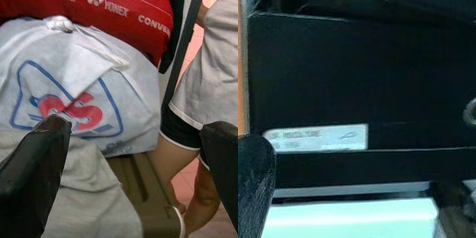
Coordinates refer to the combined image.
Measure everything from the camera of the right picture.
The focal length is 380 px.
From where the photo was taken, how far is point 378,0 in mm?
246

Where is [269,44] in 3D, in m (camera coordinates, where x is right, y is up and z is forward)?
(-0.054, 0.047, 0.243)

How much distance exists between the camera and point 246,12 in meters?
0.237

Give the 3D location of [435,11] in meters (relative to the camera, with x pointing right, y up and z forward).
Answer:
(0.048, 0.065, 0.231)

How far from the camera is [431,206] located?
34.1 centimetres

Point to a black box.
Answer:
(388, 90)

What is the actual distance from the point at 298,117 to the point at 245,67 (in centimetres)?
5.1

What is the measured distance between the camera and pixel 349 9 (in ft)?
0.834

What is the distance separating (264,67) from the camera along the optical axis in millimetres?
248

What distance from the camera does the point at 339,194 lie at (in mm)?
325

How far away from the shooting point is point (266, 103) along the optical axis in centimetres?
25.9

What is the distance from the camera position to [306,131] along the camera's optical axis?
0.278m

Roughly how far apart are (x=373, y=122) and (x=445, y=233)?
5.44 inches
